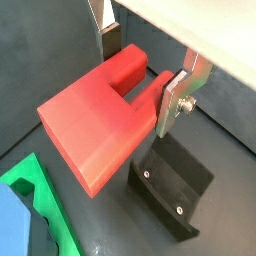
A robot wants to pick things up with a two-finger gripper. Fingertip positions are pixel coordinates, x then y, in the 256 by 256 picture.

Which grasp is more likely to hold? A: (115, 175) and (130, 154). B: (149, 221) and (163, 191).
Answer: B

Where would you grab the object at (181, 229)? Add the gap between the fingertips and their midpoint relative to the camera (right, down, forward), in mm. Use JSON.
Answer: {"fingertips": [[148, 216], [161, 192]], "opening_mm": 40, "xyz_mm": [51, 96, 265]}

